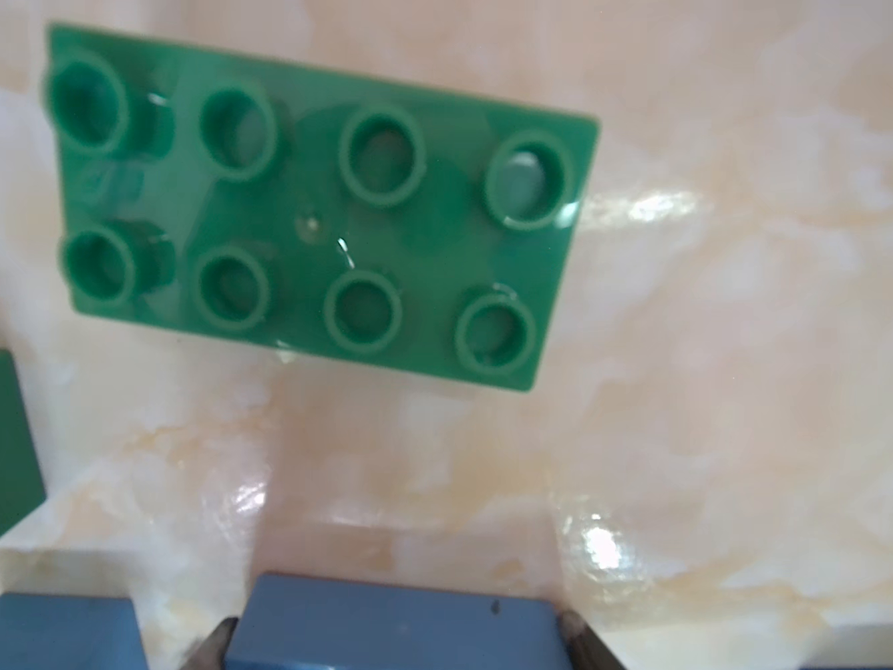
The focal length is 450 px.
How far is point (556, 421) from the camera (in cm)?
8.5
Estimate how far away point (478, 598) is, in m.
0.097
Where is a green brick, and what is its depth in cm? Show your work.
Pixel: (294, 207)
Opposite edges: (60, 166), (565, 255)
Apparent span = √((565 − 60)² + (255 − 166)²) = 513 px
Physical span ≈ 6.5 cm
Distance = focal length × physical span / apparent span = 450 × 6.5 / 513 = 5.7 cm
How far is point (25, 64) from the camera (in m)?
0.070
